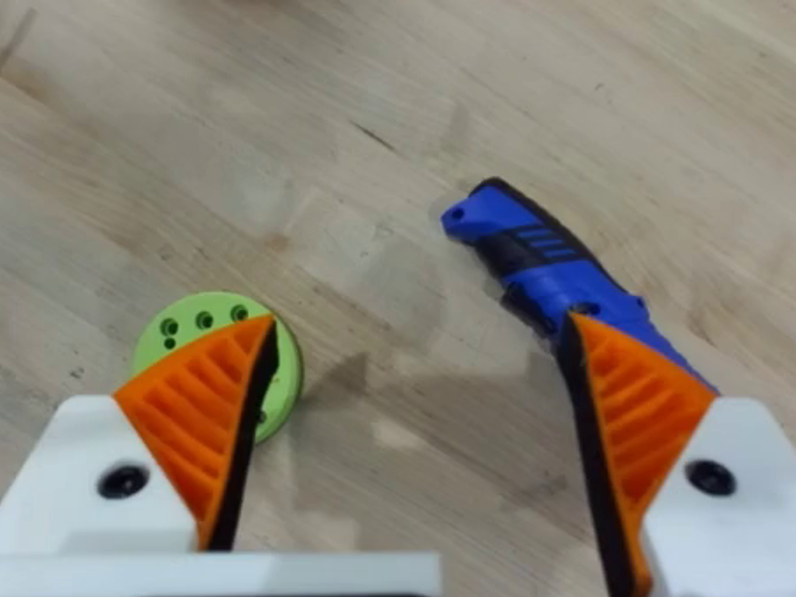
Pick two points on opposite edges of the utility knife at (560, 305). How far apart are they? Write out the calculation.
Real size ~ 4.8 cm
Edges: (537, 330), (600, 263)
Apparent size = sqrt((600 - 537)**2 + (330 - 263)**2) = 92 px
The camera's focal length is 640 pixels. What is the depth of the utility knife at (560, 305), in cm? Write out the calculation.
Depth = focal length * real size / apparent size = 640 * 4.8 / 92 = 33.4 cm
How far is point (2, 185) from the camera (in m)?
0.368
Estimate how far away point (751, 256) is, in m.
0.373
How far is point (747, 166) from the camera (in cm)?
38.0
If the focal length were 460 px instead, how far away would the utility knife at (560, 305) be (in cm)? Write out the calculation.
Depth = focal length * real size / apparent size = 460 * 4.8 / 92 = 24.0 cm
